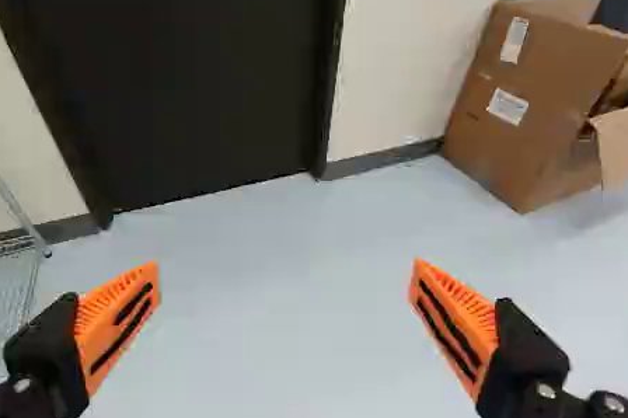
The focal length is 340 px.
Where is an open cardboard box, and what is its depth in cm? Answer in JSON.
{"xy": [531, 111], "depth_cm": 120.0}
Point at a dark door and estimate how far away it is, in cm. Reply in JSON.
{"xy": [168, 11], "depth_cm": 102.1}
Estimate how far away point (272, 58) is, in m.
1.205
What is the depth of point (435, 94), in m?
1.437
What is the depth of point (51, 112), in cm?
101.2
